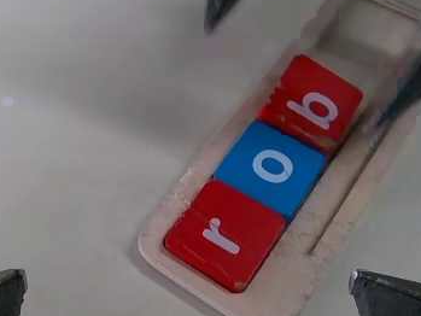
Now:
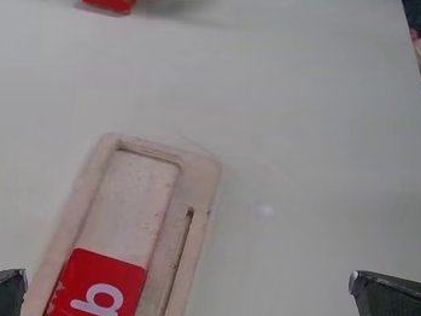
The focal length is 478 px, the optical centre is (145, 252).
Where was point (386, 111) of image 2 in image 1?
out of view
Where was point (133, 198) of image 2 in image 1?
[364, 42]
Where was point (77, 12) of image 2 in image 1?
out of view
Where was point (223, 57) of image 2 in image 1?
out of view
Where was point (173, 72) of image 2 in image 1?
out of view
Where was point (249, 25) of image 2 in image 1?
out of view
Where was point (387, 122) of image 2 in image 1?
out of view
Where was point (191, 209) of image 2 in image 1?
out of view
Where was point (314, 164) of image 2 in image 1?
out of view
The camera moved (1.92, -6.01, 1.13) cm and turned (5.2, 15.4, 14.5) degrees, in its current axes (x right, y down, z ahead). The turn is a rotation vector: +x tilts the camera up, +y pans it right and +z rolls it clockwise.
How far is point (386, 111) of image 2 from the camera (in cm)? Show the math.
Same point in image 1: out of view, so can't triangulate
Depth by eye ~ 26.1 cm
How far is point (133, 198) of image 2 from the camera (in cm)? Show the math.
Same point in image 1: (364, 42)
Lens distortion: small
With the camera's turn undone = (364, 42) rotated by (-5.2, -15.4, -14.5) degrees = (172, 76)
Shift in y = 76 - 198 = -122 px
Pixels from centre = 76 - 252 = -176 px
Depth = (focal length * move down - pixels from centre * move ahead) / shift = (478 * (-6.01) - (-176) * 1.13) / (-122) = (-2872.78 - (-198.88)) / (-122) = -2673.9 / (-122) = 21.9 cm
